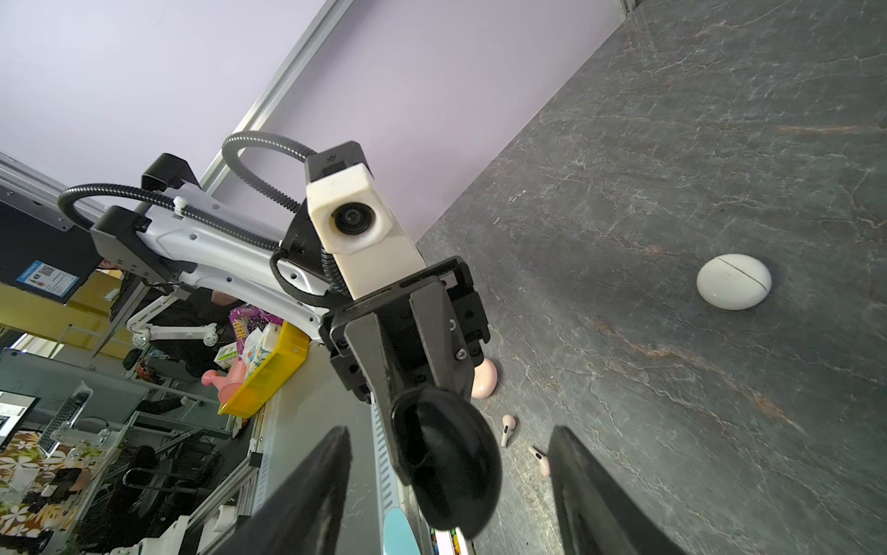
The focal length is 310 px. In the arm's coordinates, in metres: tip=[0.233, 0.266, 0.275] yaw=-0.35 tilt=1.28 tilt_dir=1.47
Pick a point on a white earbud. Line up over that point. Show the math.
White earbud: pixel (509, 422)
Where the gripper would land: (475, 457)
Error right in the picture ~ -0.122 m (measured in the arm's xy plane; from this camera angle, the point appears right of the landing spot)
Error up in the picture ~ 0.092 m
Picture right, in the arm's axes = (cos(yaw), sin(yaw)) = (cos(-0.35), sin(-0.35)) = (0.939, -0.343)
Picture up, in the arm's axes = (-sin(yaw), cos(yaw)) = (0.343, 0.939)
Move = error right * picture right + error up * picture up = -0.122 * (0.939, -0.343) + 0.092 * (0.343, 0.939) = (-0.083, 0.128) m
Goal = tip + move = (0.233, 0.266) + (-0.083, 0.128) = (0.150, 0.394) m
Length of the move = sqrt((-0.083)**2 + 0.128**2) = 0.153 m
Already lined up (within 0.02 m)? 0.153 >= 0.02, so no
